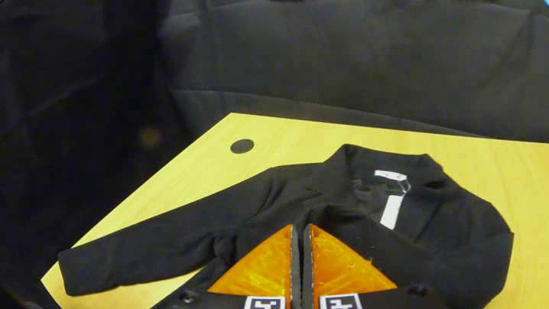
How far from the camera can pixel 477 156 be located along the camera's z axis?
1.223 ft

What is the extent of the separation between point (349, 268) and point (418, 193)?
0.906 ft

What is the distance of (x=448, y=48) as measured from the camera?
42.5 cm

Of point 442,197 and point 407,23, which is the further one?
point 407,23

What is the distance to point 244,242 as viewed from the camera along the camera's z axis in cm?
31.7

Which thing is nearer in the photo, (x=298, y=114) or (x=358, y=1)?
(x=358, y=1)

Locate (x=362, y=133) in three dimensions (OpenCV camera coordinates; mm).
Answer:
(193, -53, 532)

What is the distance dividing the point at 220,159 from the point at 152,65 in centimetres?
72.2

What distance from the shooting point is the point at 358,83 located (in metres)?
0.620

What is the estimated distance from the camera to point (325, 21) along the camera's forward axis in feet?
1.833

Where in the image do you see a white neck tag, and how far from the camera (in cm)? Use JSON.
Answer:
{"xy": [393, 208], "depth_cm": 33.4}

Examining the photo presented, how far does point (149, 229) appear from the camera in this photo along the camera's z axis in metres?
0.354

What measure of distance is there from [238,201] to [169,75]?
33.05 inches

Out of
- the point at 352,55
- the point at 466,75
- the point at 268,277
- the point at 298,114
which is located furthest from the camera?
the point at 298,114

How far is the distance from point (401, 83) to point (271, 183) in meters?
0.428

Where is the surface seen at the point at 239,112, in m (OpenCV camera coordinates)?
(-0.128, -0.176, 0.903)

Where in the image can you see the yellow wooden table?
(544, 223)

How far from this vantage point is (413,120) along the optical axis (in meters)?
0.586

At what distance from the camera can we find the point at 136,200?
1.446 feet
